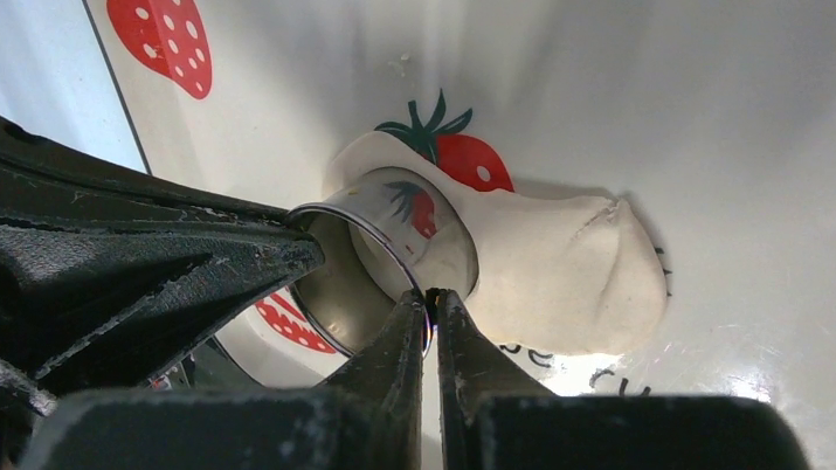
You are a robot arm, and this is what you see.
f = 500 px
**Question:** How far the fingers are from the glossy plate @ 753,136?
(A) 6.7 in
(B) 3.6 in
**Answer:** B

